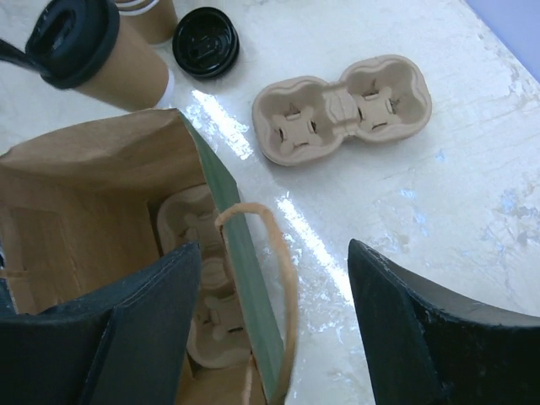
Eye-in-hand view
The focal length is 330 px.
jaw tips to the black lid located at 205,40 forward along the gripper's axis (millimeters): 383
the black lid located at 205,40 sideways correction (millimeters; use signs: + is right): -97
